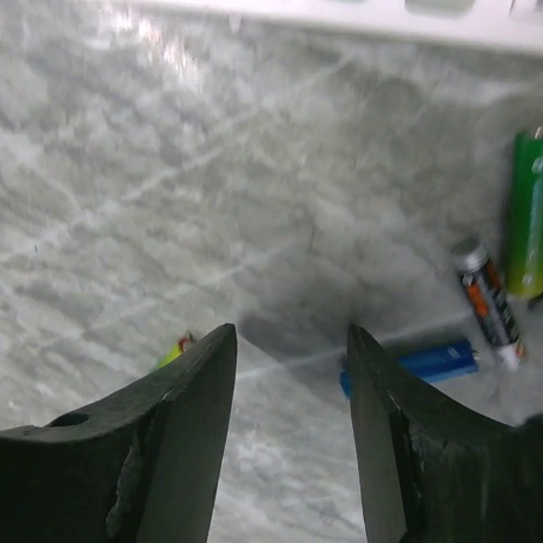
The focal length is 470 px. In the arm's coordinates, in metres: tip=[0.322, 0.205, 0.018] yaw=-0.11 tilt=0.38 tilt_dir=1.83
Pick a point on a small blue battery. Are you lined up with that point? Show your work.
Small blue battery: pixel (444, 362)
Spot straight below the gripper: (291, 328)
Offset right in the image ≈ 0.050 m
Offset up in the image ≈ -0.005 m
Image right, in the arm's axes = (cos(yaw), sin(yaw)) = (cos(-0.11), sin(-0.11)) = (0.994, -0.110)
Image up, in the arm's axes = (-sin(yaw), cos(yaw)) = (0.110, 0.994)
Move = offset right × image right + offset up × image up = 0.050 × (0.994, -0.110) + (-0.005) × (0.110, 0.994) = (0.049, -0.010) m
New position = tip + move = (0.322, 0.205) + (0.049, -0.010) = (0.371, 0.195) m
Length of the move = √(0.049² + (-0.010)²) = 0.050 m
Lined up (within 0.02 m)? 0.050 ≥ 0.02, so no
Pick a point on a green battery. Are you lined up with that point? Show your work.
Green battery: pixel (536, 146)
Spot straight below the gripper: (291, 328)
Offset right in the image ≈ 0.060 m
Offset up in the image ≈ 0.064 m
Image right, in the arm's axes = (cos(yaw), sin(yaw)) = (cos(-0.11), sin(-0.11)) = (0.994, -0.110)
Image up, in the arm's axes = (-sin(yaw), cos(yaw)) = (0.110, 0.994)
Move = offset right × image right + offset up × image up = 0.060 × (0.994, -0.110) + 0.064 × (0.110, 0.994) = (0.067, 0.057) m
New position = tip + move = (0.322, 0.205) + (0.067, 0.057) = (0.389, 0.262) m
Length of the move = √(0.067² + 0.057²) = 0.088 m
Lined up (within 0.02 m)? 0.088 ≥ 0.02, so no
